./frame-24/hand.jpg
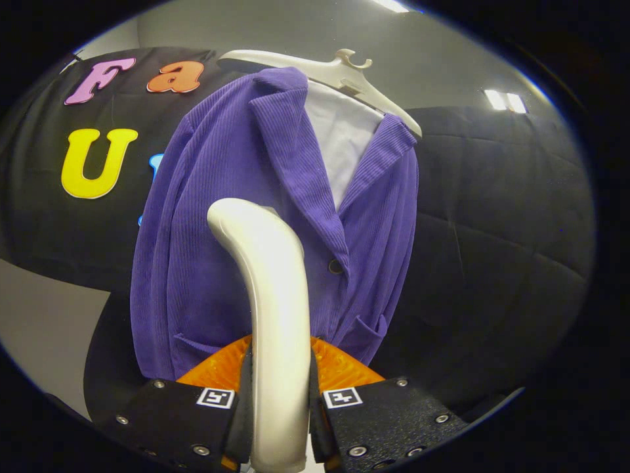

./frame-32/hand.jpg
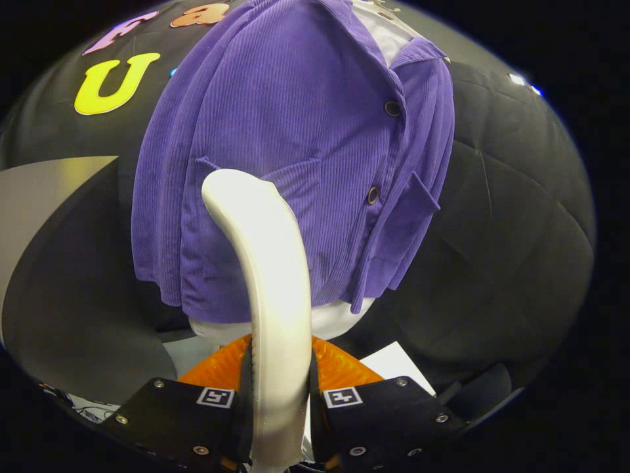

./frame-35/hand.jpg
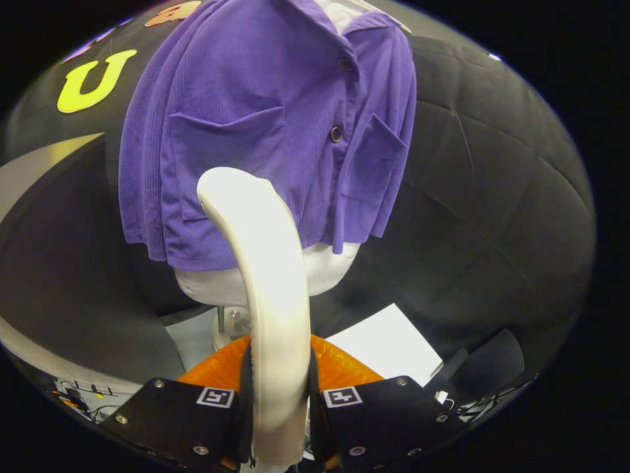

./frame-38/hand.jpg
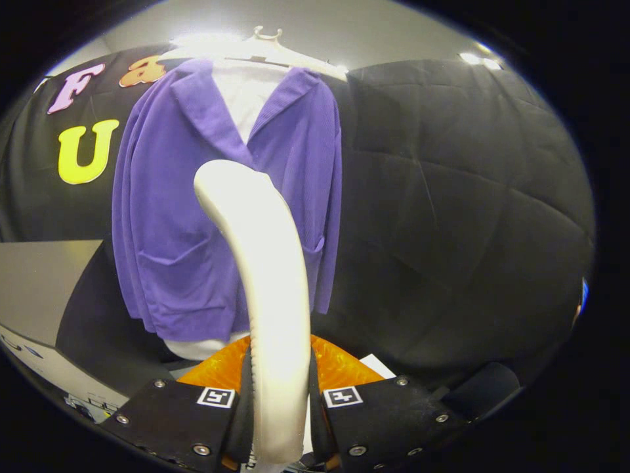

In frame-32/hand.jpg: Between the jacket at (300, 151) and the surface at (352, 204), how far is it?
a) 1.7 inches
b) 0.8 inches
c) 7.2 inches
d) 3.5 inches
d) 3.5 inches
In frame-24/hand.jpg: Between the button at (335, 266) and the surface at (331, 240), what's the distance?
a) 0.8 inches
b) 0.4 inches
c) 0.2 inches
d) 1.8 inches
d) 1.8 inches
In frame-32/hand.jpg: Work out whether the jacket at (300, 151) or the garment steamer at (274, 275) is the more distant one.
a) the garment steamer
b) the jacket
b) the jacket
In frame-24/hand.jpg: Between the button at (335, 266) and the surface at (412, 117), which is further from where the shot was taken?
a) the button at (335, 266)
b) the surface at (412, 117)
b) the surface at (412, 117)
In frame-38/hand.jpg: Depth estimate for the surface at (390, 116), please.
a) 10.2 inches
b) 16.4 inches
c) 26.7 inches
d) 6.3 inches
c) 26.7 inches
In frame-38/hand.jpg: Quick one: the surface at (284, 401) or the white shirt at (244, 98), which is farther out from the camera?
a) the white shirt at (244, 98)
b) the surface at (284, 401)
a) the white shirt at (244, 98)
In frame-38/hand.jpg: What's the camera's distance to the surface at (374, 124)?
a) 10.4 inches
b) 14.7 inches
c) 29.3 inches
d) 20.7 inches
c) 29.3 inches
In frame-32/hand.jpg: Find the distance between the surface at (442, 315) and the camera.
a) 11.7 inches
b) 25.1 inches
b) 25.1 inches
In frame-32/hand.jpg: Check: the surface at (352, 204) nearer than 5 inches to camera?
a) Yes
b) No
b) No
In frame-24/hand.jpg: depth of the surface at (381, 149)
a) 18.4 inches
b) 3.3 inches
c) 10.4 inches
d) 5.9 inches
c) 10.4 inches
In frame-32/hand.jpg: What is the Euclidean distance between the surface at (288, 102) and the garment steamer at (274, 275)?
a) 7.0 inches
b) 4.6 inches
a) 7.0 inches
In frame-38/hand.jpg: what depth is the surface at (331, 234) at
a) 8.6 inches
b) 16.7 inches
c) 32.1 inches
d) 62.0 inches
b) 16.7 inches
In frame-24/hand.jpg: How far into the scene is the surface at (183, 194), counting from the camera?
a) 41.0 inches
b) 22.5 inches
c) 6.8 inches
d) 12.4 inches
c) 6.8 inches
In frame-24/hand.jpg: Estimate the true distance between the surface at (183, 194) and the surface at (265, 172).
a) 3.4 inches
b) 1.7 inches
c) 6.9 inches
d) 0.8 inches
a) 3.4 inches
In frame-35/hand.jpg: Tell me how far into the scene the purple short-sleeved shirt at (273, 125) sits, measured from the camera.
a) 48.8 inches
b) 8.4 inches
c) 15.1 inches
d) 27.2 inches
b) 8.4 inches
